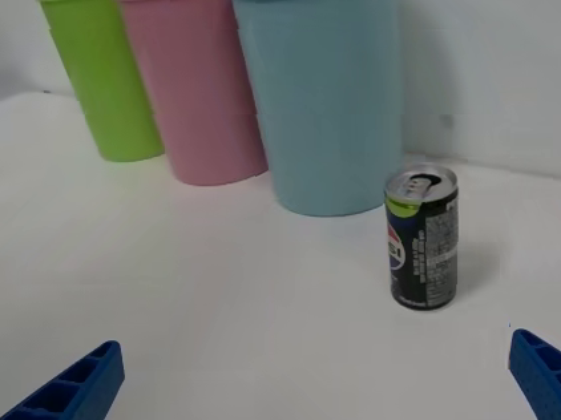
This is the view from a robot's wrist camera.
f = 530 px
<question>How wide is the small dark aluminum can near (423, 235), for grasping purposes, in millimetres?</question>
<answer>50 millimetres</answer>
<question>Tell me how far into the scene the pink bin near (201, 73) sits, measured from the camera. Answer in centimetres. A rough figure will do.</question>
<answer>55 centimetres</answer>
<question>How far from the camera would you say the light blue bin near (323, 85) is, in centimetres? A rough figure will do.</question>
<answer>46 centimetres</answer>
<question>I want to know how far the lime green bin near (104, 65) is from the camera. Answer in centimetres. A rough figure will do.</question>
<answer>65 centimetres</answer>
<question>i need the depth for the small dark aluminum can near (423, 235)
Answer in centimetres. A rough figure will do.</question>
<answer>36 centimetres</answer>
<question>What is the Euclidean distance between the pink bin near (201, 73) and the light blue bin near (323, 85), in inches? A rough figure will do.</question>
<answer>6 inches</answer>
